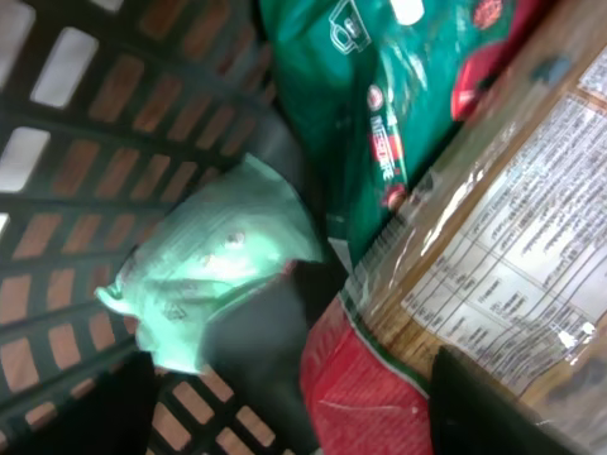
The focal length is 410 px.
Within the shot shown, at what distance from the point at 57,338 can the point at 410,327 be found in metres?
0.174

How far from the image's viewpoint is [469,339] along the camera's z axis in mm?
133

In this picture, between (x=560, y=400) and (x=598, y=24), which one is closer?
(x=598, y=24)

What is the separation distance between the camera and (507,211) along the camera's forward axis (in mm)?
122

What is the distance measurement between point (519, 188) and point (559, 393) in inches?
2.72

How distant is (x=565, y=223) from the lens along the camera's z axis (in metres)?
0.120

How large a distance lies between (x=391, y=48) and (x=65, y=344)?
0.667 ft

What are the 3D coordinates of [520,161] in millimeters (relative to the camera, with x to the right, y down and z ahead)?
(60, -19, 119)

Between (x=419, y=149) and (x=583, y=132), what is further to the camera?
(x=419, y=149)

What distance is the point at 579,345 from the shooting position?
129 millimetres

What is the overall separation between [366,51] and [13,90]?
4.41 inches

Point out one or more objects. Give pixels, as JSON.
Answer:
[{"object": "light green packet", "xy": [215, 258]}, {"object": "red-ended packet", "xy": [368, 392]}]

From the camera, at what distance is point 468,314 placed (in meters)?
0.130

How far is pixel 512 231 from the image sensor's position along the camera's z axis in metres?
0.122

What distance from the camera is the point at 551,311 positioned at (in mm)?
126

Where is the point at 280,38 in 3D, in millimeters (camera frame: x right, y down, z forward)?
(-9, -68, 148)

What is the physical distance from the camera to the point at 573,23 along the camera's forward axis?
0.115m
